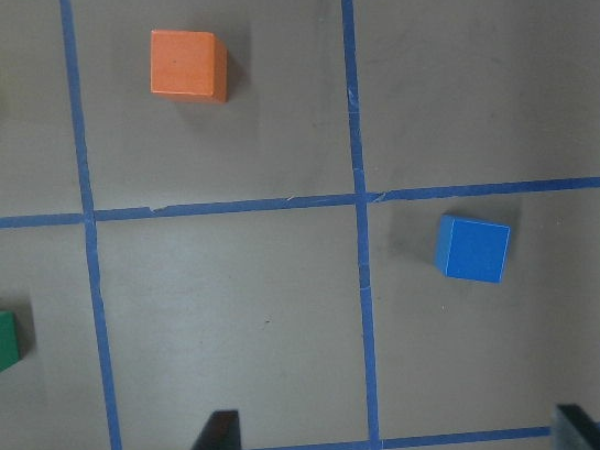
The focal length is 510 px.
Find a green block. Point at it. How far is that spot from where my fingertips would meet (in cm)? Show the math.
Where the fingertips would meet: pixel (392, 418), depth ≈ 16.0 cm
Green block: pixel (8, 336), depth ≈ 45.4 cm
Forward = object depth - fingertip depth = 45.4 - 16.0 = 29.4 cm
Right of the fingertips ≈ -32.1 cm
Down from the fingertips ≈ 3.3 cm
Total distance = √(forward² + right² + down²) = √(29.4² + (-32.1)² + 3.3²) = 43.7 cm
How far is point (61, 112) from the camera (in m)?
0.447
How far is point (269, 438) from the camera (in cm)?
48.8
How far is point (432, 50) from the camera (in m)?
0.450
